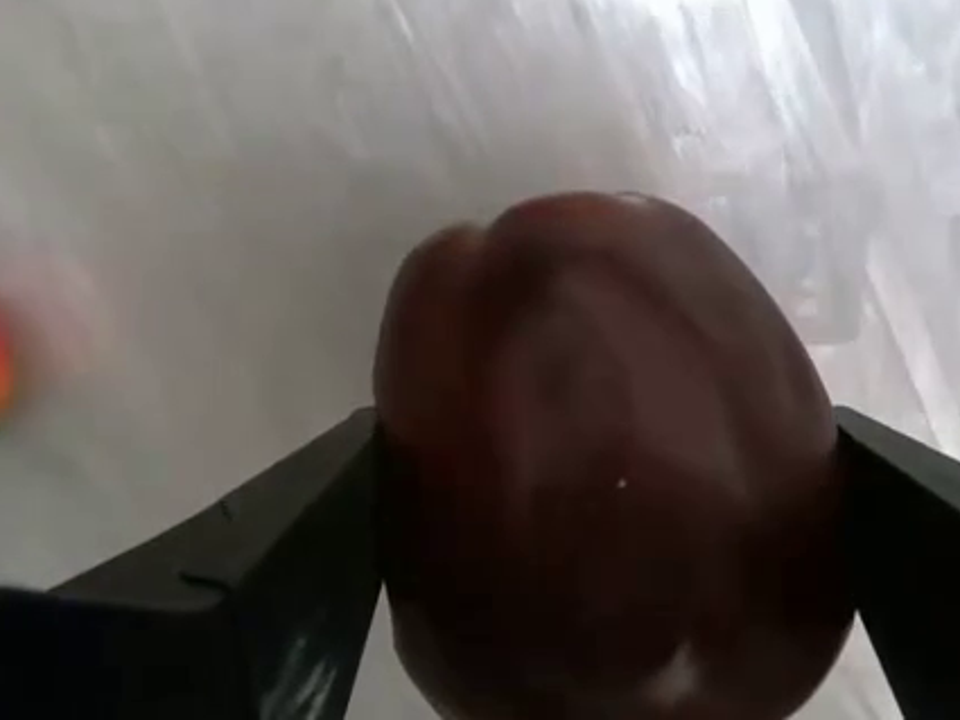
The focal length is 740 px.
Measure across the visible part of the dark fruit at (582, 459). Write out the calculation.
Physical span ≈ 5.5 cm
Edges: (385, 466), (832, 451)
Span in pixels = √((832 - 385)² + (466 - 451)²) = 447 px
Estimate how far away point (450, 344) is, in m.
0.092
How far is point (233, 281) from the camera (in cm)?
13.8
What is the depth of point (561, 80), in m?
0.128
